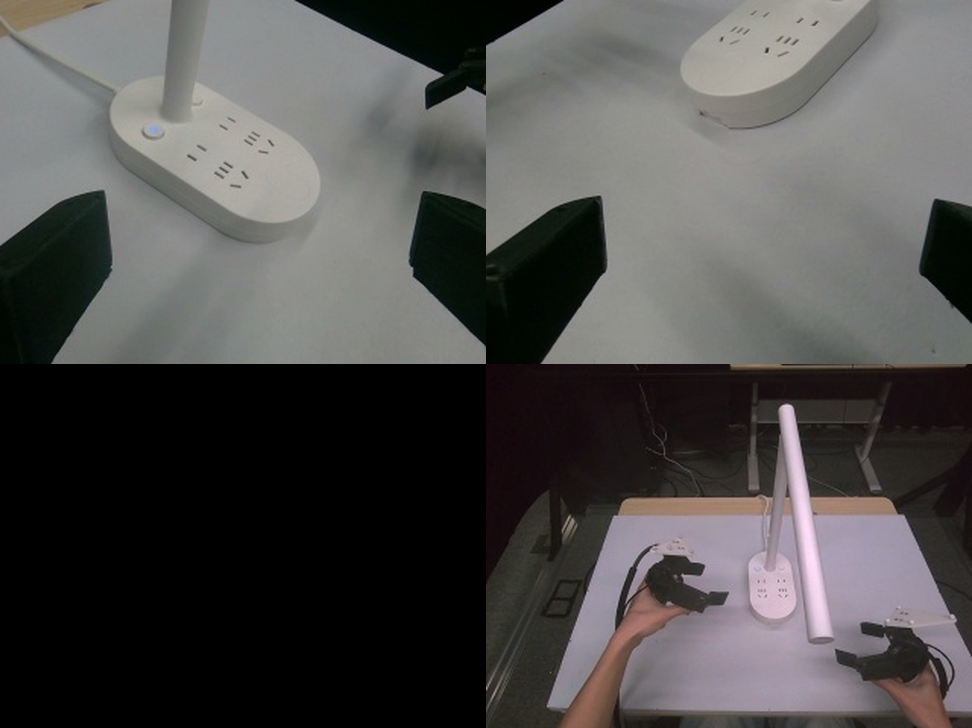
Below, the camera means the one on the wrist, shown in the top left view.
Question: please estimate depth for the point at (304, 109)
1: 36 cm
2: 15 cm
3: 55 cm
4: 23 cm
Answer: 1

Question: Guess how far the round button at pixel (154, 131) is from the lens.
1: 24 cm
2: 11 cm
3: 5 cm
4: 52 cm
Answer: 1

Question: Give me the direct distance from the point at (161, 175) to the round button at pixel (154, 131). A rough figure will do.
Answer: 3 cm

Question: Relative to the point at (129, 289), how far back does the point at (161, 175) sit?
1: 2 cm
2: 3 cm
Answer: 2

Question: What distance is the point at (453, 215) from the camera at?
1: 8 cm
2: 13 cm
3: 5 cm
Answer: 1

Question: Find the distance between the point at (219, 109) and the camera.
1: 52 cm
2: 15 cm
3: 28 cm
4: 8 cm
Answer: 3

